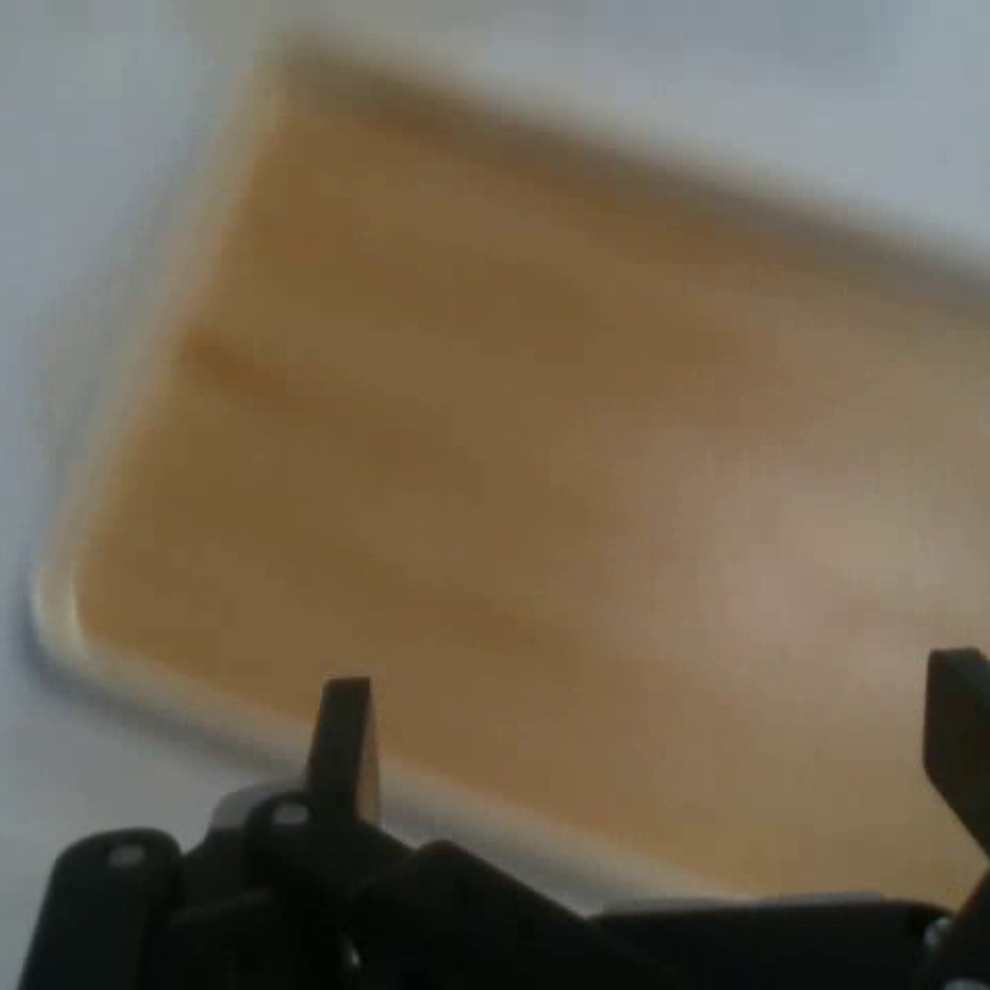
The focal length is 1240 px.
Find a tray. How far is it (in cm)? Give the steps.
Position in the image: (584, 557)
Opposite edges: (497, 833), (721, 188)
Apparent span = sqrt((721 - 497)^2 + (833 - 188)^2) = 683 px
True span: about 20.1 cm
Depth = focal length * true span / apparent span = 1240 * 20.1 / 683 = 36.5 cm
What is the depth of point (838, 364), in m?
0.366
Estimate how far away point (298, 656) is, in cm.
34.4
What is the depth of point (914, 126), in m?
0.386
